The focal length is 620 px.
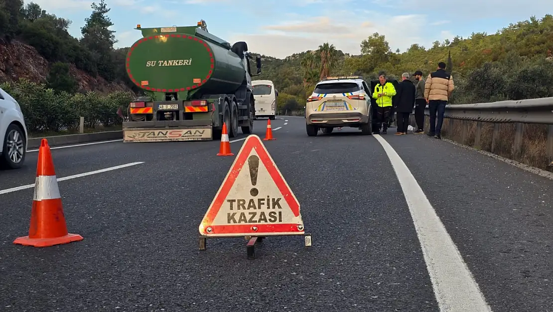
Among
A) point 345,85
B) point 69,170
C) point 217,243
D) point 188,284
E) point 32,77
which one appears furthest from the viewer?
point 32,77

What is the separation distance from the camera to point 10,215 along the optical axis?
18.5 ft

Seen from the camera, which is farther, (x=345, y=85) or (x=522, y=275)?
(x=345, y=85)

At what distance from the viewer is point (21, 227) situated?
5.13m

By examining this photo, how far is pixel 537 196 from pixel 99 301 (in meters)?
4.63

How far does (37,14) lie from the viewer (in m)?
79.8

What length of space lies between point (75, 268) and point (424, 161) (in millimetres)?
6713

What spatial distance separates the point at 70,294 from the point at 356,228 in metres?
2.31

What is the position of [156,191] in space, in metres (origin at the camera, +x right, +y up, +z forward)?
(-1.35, -0.40, 6.96)

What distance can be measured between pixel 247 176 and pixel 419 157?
646 cm

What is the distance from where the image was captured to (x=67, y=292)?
342 centimetres

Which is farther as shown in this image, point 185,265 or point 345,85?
point 345,85

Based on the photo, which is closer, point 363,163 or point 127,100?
point 363,163

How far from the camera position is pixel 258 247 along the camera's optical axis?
433 cm

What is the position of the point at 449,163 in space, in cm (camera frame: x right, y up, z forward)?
(258, -12, 927)

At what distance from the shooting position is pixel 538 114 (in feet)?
28.5

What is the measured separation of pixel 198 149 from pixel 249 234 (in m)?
9.31

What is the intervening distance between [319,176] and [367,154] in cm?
316

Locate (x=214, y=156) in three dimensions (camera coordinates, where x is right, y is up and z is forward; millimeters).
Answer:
(-1130, -9, 11391)

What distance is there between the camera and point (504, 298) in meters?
3.20

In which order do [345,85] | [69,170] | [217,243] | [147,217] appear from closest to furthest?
[217,243] < [147,217] < [69,170] < [345,85]

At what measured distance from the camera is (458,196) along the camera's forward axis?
6.29 meters

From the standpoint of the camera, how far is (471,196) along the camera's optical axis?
630cm
